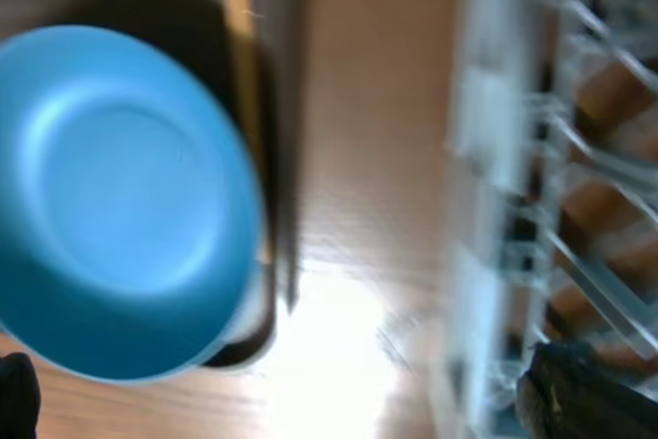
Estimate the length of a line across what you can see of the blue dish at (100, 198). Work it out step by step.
Physical size: about 20.1 cm
Opposite edges: (100, 29), (100, 378)
Size in the image = 378 - 29 = 349 px
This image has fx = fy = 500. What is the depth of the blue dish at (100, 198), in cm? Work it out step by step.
Distance = focal length * physical size / size in the image = 500 * 20.1 / 349 = 28.8 cm
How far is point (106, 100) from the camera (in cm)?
30.0
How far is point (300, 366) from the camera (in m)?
0.319
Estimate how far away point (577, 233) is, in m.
0.253
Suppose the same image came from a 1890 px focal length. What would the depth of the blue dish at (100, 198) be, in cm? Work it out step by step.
Distance = focal length * physical size / size in the image = 1890 * 20.1 / 349 = 108.9 cm
